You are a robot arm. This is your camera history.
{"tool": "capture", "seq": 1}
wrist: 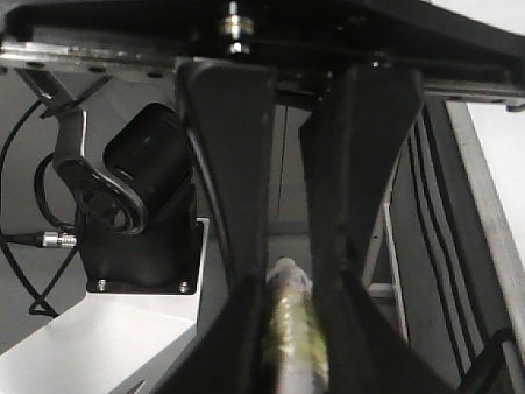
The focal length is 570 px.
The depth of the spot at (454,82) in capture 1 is 6 inches.
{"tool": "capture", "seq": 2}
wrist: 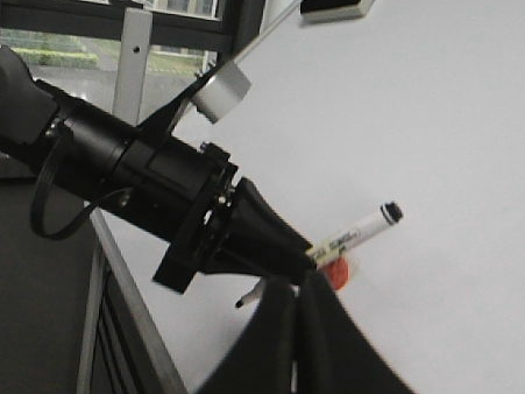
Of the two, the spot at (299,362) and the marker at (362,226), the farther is the marker at (362,226).
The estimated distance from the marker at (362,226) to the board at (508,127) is 9 inches.
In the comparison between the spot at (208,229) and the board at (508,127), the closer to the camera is the spot at (208,229).
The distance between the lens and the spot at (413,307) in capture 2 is 18 inches.
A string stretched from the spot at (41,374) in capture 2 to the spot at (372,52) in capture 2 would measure 36 inches.
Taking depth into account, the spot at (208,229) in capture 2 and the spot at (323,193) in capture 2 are 11 inches apart.
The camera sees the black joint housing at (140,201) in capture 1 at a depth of 16 inches.
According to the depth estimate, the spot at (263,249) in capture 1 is 5 inches from the camera.
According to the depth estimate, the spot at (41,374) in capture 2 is 47 inches from the camera.
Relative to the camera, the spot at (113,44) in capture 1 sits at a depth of 5 inches.
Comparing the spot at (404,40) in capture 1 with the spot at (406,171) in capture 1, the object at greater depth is the spot at (406,171) in capture 1.
